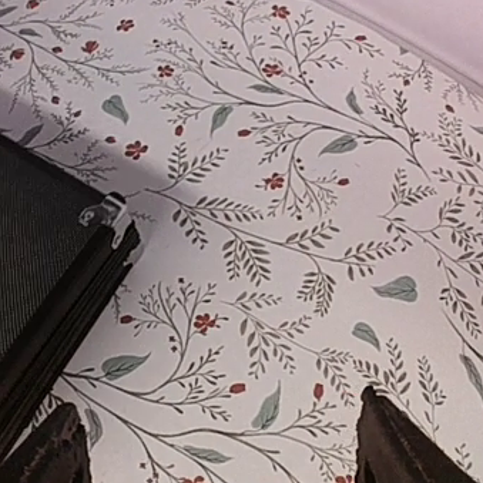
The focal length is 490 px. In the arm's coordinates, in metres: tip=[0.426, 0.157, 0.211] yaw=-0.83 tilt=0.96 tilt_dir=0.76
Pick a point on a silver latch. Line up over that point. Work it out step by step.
Silver latch: at (110, 214)
Spot straight below the gripper: (233, 428)
Gap right in the image: about -0.065 m
Gap up in the image: about 0.118 m
Image right, in the arm's axes = (cos(yaw), sin(yaw)) = (cos(-0.83), sin(-0.83)) = (0.675, -0.738)
Image up, in the arm's axes = (-sin(yaw), cos(yaw)) = (0.738, 0.675)
Move = gap right * image right + gap up * image up = -0.065 * (0.675, -0.738) + 0.118 * (0.738, 0.675) = (0.043, 0.128) m
Goal = tip + move = (0.426, 0.157) + (0.043, 0.128) = (0.469, 0.285) m
Length of the move = sqrt(0.043^2 + 0.128^2) = 0.135 m
Lined up already (within 0.02 m)? 0.135 >= 0.02, so no
